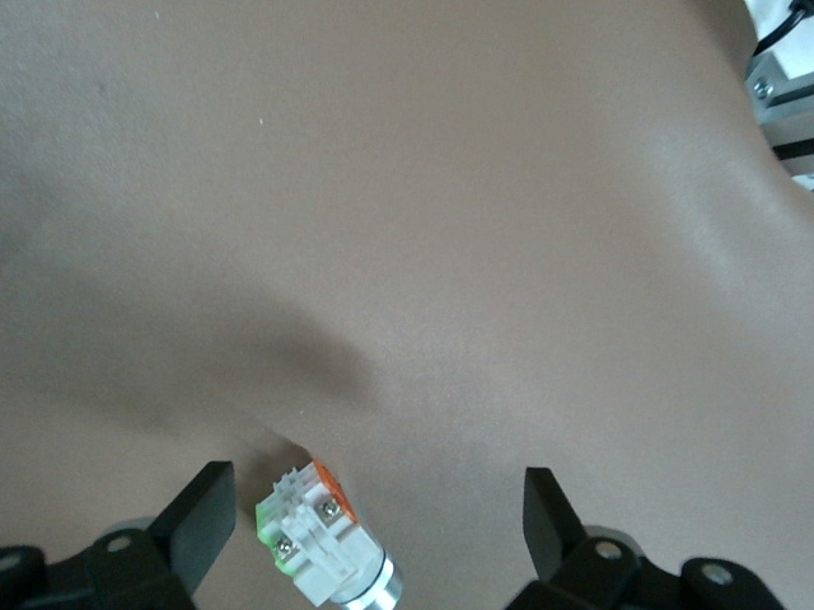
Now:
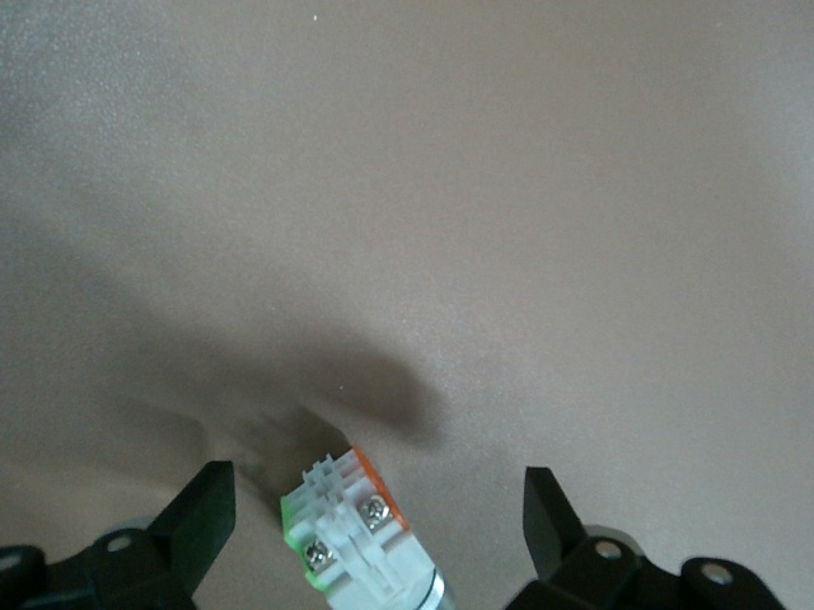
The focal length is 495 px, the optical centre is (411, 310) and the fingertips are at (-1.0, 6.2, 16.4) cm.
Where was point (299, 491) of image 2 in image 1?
[270, 498]
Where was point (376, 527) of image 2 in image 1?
[330, 522]
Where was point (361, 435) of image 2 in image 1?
[321, 449]
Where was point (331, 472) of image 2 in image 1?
[295, 481]
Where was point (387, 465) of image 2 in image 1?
[344, 473]
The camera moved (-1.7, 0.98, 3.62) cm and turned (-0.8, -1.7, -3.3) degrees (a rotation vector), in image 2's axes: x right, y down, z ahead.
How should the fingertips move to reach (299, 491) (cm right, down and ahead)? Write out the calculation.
Same point in image 1: (270, 498)
Lens distortion: small
With the camera's turn undone = (270, 498) rotated by (0.8, 1.7, 3.3) degrees = (276, 481)
Shift in x = 276 - 299 = -23 px
Pixels from centre = 276 - 411 = -135 px
Depth = (focal length × move right - pixels from centre × move ahead) / shift = (495 × (-1.7) - (-135) × 3.62) / (-23) = (-841.5 - (-488.7)) / (-23) = -352.8 / (-23) = 15.3 cm
Right of the camera = (x - centre x) × depth / focal length = (299 - 411) × 15.3 / 495 = -3.5 cm
Down from the camera = (y - centre y) × depth / focal length = (491 - 310) × 15.3 / 495 = 5.6 cm
From the fingertips = (right, down, depth) - fingertips = (-3.5, 5.6, 15.3) - (-1.0, 6.2, 16.4) = (-2.5, -0.6, -1.1) cm
Between the fingers? maybe
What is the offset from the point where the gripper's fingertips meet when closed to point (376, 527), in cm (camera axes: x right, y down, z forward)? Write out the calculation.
Same point in image 1: (330, 522)
Lens distortion: small
With the camera's turn undone = (330, 522) rotated by (0.8, 1.7, 3.3) degrees = (334, 508)
Shift in x = 334 - 376 = -42 px
Pixels from centre = 334 - 411 = -77 px
Depth = (focal length × move right - pixels from centre × move ahead) / shift = (495 × (-1.7) - (-77) × 3.62) / (-42) = (-841.5 - (-278.74)) / (-42) = -562.76 / (-42) = 13.4 cm
Right of the camera = (x - centre x) × depth / focal length = (376 - 411) × 13.4 / 495 = -0.9 cm
Down from the camera = (y - centre y) × depth / focal length = (527 - 310) × 13.4 / 495 = 5.9 cm
From the fingertips = (right, down, depth) - fingertips = (-0.9, 5.9, 13.4) - (-1.0, 6.2, 16.4) = (0.1, -0.3, -3.0) cm
Between the fingers? maybe
